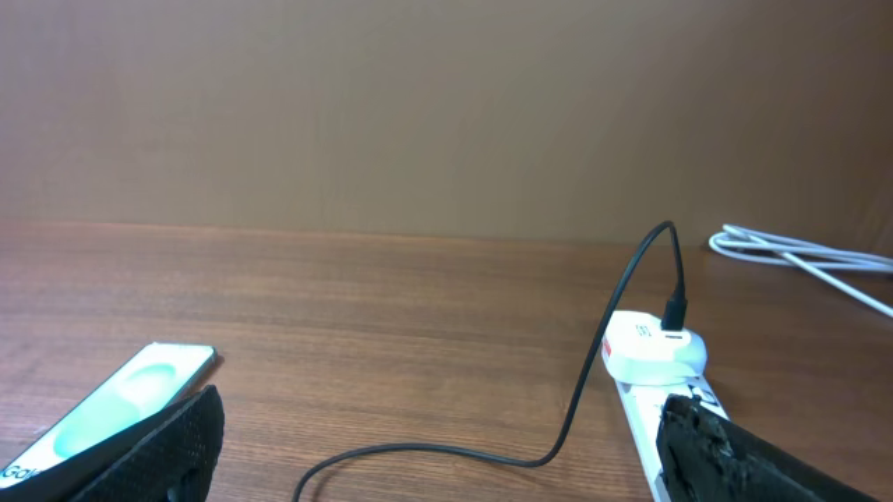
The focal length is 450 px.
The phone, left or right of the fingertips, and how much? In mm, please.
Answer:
233 mm to the left.
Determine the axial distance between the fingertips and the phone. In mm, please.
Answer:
Approx. 212 mm.
